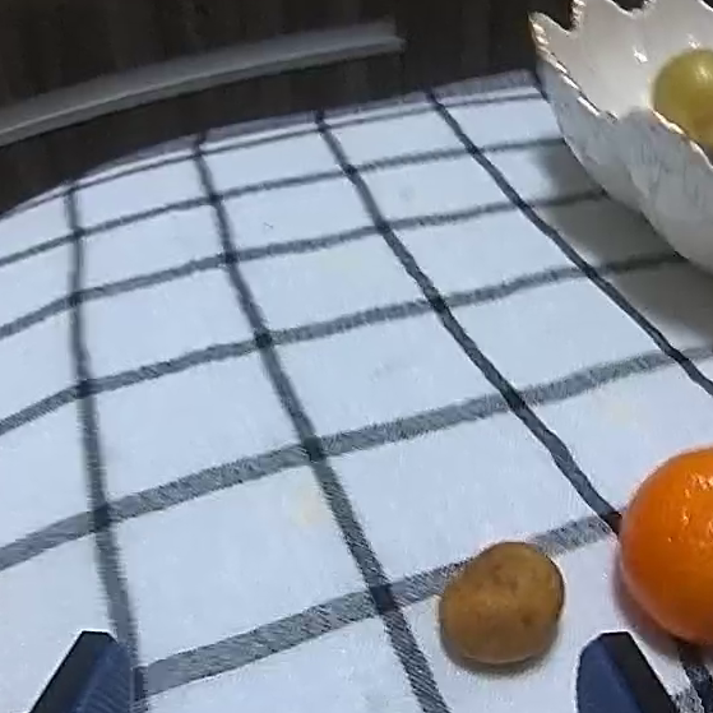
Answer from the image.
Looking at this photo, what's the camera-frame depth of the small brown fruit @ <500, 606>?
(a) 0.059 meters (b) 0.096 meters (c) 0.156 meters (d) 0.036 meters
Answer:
(c)
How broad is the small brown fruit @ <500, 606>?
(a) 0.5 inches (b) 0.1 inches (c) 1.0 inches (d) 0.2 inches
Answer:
(c)
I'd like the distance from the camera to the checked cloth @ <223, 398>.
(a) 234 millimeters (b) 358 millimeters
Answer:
(a)
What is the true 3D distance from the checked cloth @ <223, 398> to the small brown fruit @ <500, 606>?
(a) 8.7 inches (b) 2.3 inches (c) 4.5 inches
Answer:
(c)
